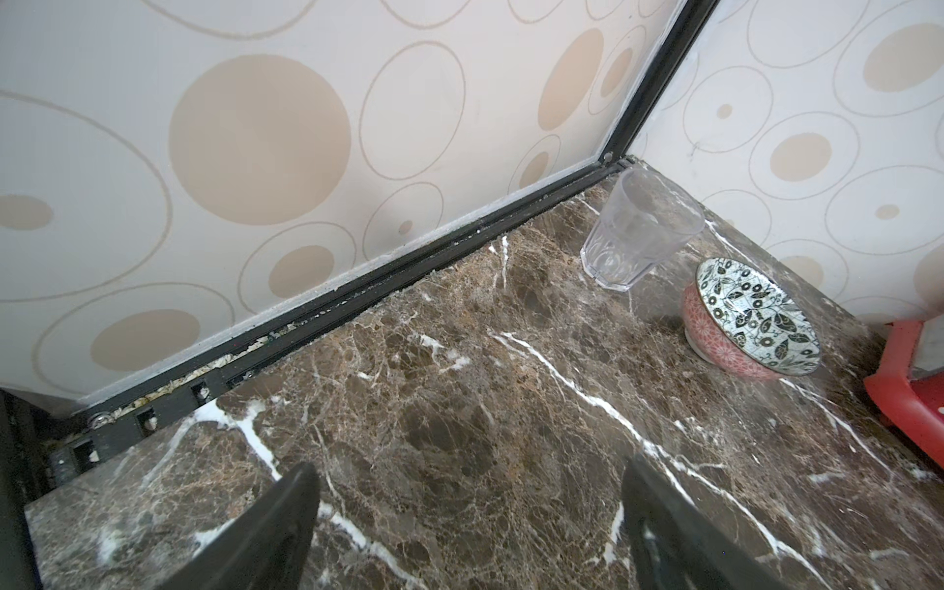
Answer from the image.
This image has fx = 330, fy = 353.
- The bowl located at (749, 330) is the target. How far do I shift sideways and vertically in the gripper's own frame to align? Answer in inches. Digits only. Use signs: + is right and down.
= +11.3, +3.7
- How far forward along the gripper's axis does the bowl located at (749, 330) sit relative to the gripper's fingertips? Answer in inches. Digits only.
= 8.8
